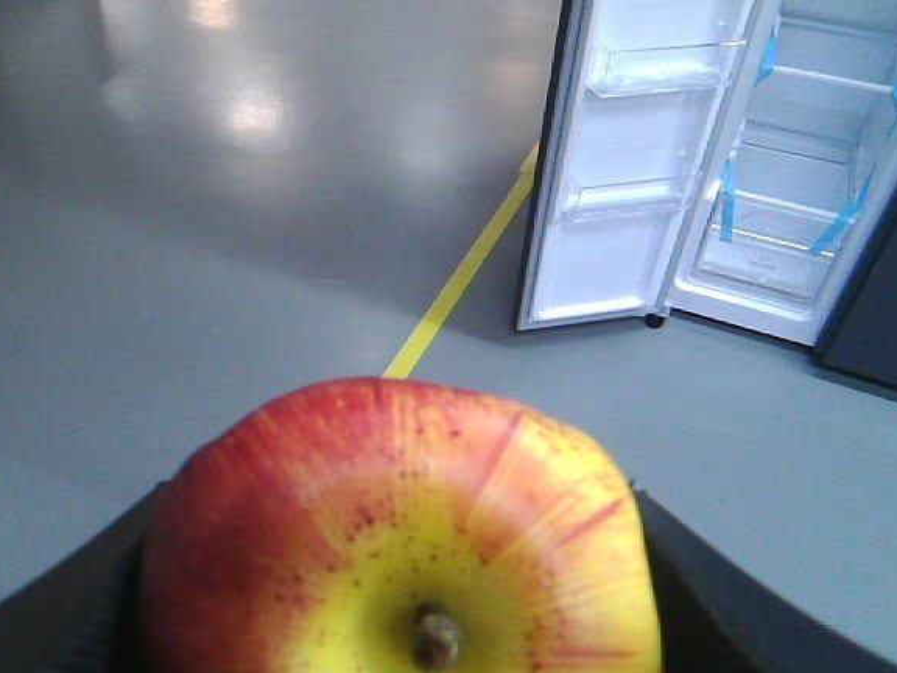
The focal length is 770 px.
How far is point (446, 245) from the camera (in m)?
2.191
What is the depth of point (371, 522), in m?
0.089
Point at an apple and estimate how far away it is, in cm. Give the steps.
Location: (408, 591)
Edge pixels: (144, 563), (647, 563)
Size in pixels = 647 - 144 = 503 px
Physical size: about 6.1 cm
Distance from the camera = focal length * physical size / size in pixels = 770 * 6.1 / 503 = 9.3 cm
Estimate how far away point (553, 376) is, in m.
1.805
